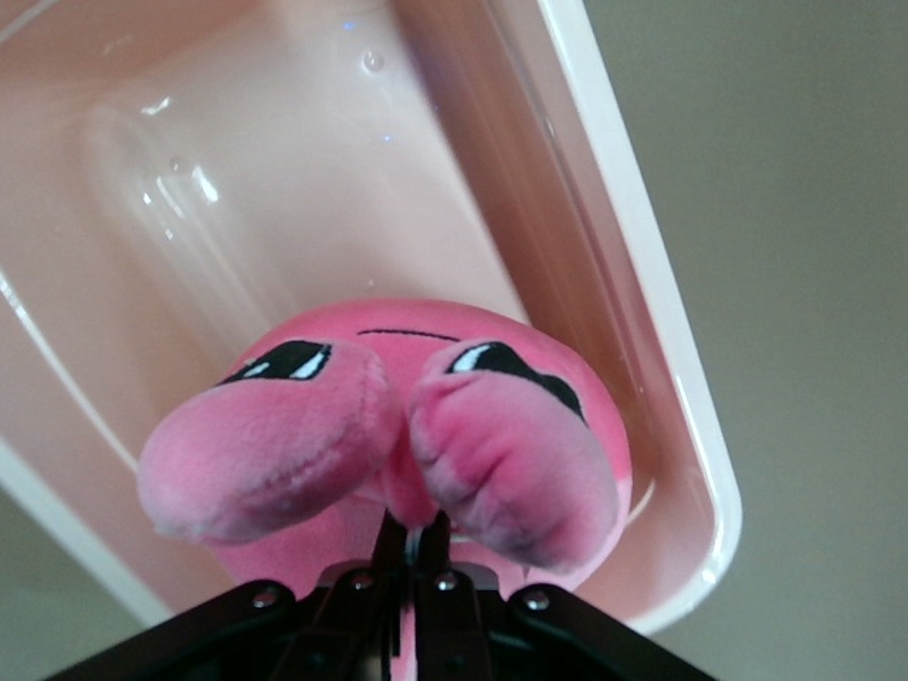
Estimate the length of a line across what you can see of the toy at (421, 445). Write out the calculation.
Real size ≈ 13.4 cm
Edges: (146, 448), (626, 444)
Size in the image = sqrt((626 - 146)^2 + (448 - 444)^2) = 480 px
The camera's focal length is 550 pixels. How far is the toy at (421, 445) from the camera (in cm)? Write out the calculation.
Depth = focal length * real size / size in the image = 550 * 13.4 / 480 = 15.4 cm
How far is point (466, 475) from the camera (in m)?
0.126
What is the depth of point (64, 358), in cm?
21.6
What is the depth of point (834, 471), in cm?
40.5
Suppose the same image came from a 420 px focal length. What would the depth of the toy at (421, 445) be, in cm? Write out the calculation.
Depth = focal length * real size / size in the image = 420 * 13.4 / 480 = 11.7 cm
